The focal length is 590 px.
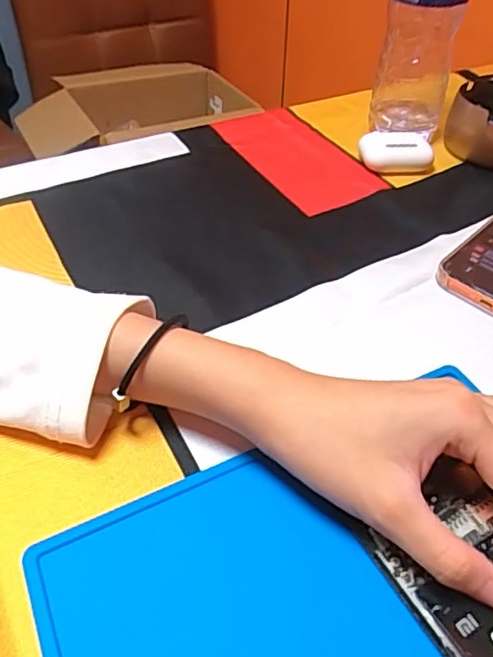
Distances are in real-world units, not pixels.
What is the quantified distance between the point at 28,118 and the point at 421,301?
34.69 inches

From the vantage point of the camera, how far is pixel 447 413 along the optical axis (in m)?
0.226

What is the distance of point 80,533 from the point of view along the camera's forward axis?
253 mm

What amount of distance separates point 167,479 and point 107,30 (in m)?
1.150

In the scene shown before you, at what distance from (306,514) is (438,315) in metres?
0.163

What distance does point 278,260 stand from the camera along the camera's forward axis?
15.27 inches

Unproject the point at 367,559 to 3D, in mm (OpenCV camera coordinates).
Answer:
(50, 94, 244)

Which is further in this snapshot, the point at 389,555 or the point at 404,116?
the point at 404,116

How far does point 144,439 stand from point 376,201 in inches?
10.47

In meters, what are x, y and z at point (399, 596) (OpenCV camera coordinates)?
(0.060, 0.104, 0.234)

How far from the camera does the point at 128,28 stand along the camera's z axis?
1.180m

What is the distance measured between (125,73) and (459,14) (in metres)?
0.799

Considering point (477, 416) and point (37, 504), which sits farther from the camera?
point (37, 504)

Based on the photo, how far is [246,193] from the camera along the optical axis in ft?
1.467

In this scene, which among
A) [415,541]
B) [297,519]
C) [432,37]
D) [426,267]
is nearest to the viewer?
[415,541]

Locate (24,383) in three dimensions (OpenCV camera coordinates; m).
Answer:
(-0.099, 0.024, 0.272)

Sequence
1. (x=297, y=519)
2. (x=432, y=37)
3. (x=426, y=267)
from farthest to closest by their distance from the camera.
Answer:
(x=432, y=37) > (x=426, y=267) > (x=297, y=519)

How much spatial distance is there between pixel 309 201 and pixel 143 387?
0.779 feet

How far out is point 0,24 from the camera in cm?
117.3

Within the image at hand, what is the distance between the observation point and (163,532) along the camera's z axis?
0.256m

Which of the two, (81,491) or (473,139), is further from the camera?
(473,139)

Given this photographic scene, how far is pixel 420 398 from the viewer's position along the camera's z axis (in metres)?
0.233

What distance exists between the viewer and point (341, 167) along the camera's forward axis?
49.0 cm
